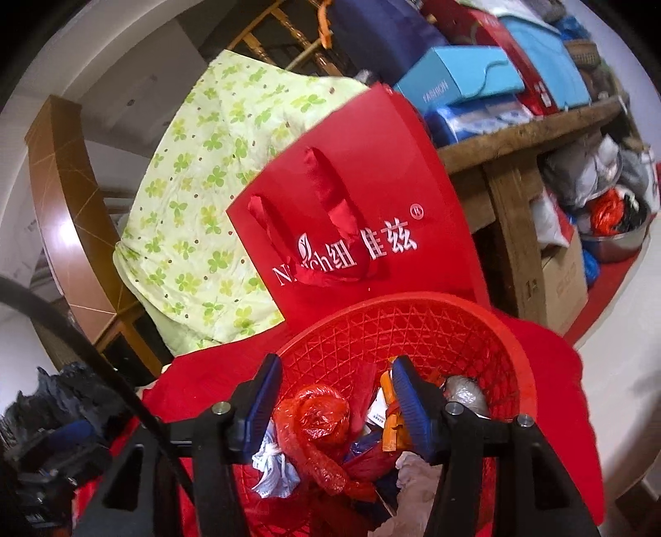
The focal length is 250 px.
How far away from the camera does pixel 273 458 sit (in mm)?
164

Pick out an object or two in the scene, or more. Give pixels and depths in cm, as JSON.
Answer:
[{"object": "rough wooden shelf", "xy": [517, 136], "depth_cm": 30.7}]

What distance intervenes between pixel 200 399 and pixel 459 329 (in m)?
0.733

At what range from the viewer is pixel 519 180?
36.2 centimetres

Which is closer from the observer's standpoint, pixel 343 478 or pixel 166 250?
pixel 343 478

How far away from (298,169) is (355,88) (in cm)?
42.4

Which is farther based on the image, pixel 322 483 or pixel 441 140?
pixel 441 140

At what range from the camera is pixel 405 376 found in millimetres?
100

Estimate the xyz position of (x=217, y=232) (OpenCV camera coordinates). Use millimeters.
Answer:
(-541, -271, 1061)

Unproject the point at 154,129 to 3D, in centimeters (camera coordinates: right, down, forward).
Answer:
(-239.1, -215.1, 219.5)

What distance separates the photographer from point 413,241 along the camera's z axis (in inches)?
10.22

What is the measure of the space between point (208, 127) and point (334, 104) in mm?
835

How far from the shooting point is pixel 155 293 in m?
1.024

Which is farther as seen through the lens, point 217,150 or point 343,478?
point 217,150

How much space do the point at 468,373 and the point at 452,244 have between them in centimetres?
12.7

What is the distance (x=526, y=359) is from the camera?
4.50 inches

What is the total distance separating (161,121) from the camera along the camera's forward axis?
2178mm

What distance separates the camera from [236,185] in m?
1.021
